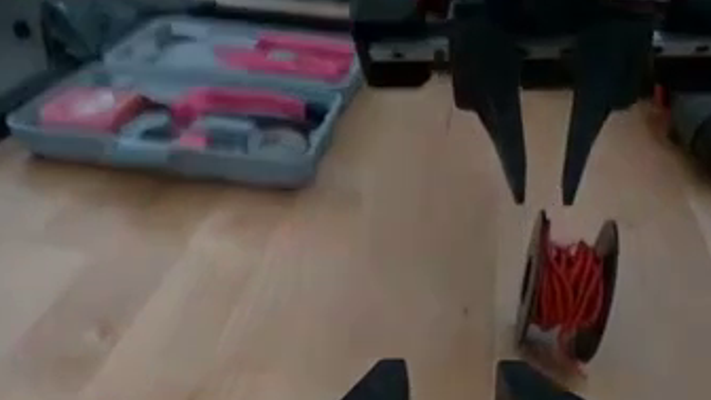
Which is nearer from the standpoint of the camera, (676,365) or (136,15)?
(676,365)

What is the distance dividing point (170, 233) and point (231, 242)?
36 mm

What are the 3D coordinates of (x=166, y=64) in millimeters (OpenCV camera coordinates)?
(-153, -108, 577)

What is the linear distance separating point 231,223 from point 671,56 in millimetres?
252

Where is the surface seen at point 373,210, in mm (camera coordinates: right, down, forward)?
(12, 7, 432)

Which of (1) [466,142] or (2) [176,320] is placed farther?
(1) [466,142]

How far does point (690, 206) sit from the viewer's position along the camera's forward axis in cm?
45.9

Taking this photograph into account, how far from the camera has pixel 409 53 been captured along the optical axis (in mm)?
341

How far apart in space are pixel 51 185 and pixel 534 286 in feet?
0.999

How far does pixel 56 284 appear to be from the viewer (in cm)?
35.2

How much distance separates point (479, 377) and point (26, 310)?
0.218 meters

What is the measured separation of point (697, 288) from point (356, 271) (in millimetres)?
193

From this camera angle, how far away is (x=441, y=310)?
348 millimetres

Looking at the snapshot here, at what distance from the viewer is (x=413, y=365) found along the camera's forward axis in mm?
310

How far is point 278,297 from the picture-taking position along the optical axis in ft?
1.151

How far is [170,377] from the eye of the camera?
0.974ft

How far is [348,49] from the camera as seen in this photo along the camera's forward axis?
0.627 meters

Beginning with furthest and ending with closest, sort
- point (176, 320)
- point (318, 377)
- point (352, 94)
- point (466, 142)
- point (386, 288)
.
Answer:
point (352, 94) > point (466, 142) > point (386, 288) > point (176, 320) > point (318, 377)

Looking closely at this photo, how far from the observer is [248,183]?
0.444 meters

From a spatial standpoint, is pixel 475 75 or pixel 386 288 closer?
pixel 475 75

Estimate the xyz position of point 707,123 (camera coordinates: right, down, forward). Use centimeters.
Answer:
(25.6, -5.5, 49.1)

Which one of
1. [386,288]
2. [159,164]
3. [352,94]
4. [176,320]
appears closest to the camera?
[176,320]

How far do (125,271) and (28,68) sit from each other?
269.0 centimetres
